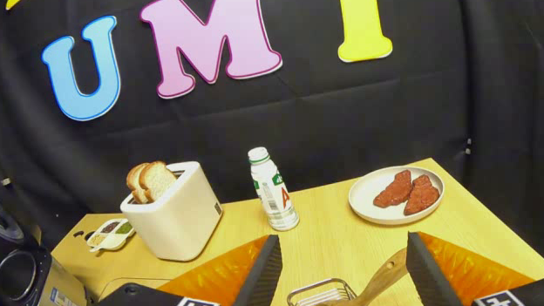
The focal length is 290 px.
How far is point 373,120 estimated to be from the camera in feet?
2.630

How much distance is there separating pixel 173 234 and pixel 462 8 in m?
1.113

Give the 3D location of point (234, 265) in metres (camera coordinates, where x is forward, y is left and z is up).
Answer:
(0.120, 0.020, -0.059)

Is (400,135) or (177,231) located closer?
(177,231)

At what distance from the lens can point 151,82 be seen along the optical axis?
725 mm

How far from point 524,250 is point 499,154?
0.600 m

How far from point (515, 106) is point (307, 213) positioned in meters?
0.706

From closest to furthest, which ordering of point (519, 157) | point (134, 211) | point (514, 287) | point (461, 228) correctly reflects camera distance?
point (514, 287) < point (461, 228) < point (134, 211) < point (519, 157)

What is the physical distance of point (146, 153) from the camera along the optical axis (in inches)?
31.43

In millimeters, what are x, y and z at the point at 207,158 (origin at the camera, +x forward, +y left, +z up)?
(815, 192, -21)

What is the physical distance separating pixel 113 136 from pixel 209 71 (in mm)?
382

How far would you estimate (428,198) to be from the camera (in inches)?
19.30

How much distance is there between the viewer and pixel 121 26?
65.5 centimetres

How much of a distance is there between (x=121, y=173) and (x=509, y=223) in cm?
131.5

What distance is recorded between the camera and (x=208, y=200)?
0.663 meters

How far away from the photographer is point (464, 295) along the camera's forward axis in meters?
0.070

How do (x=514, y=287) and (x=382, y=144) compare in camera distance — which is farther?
(x=382, y=144)

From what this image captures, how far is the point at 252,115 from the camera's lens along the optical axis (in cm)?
77.7

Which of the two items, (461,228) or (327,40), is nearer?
(461,228)

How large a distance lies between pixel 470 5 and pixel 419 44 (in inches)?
9.99

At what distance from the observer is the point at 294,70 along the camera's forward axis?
737 millimetres

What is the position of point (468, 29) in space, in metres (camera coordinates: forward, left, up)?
(0.675, -0.637, 0.458)

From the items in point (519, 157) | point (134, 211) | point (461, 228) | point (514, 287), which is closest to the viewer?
point (514, 287)
